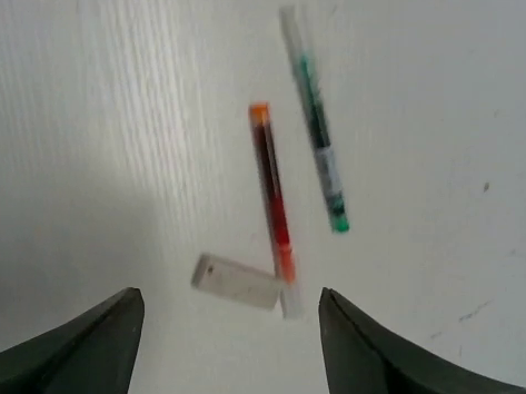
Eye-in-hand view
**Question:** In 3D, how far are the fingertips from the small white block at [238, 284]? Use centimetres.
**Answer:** My estimate: 12.3 centimetres.

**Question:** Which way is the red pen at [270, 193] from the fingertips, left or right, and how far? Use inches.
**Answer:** That's 0.8 inches right.

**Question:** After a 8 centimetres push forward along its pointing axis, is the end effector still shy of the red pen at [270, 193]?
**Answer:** Yes.

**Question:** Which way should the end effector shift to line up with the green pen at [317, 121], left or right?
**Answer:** Right, as far as I can tell.

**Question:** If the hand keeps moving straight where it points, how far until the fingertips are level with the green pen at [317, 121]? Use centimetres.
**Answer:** About 14.8 centimetres along the axis.

